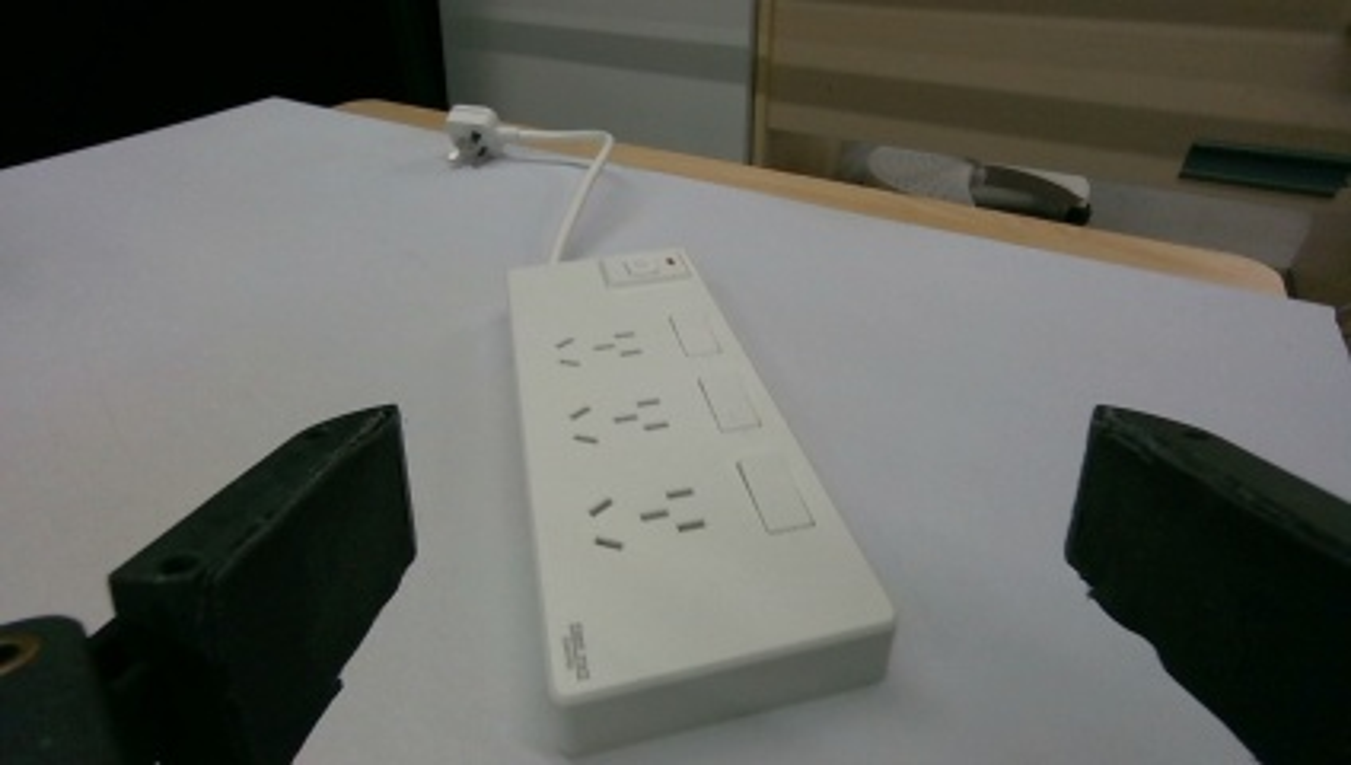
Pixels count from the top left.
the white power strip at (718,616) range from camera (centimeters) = 16.9
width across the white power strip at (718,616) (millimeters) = 83
